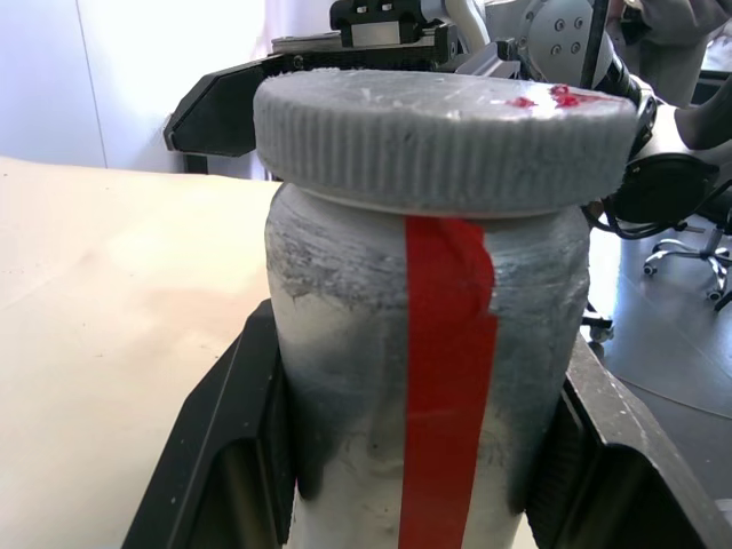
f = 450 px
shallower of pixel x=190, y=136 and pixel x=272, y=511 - pixel x=272, y=511
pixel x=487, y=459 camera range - 0.062 metres
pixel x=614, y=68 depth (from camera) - 0.252 metres
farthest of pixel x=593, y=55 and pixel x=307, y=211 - pixel x=593, y=55
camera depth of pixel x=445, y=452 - 0.060 metres
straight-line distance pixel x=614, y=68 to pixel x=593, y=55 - 0.038 metres
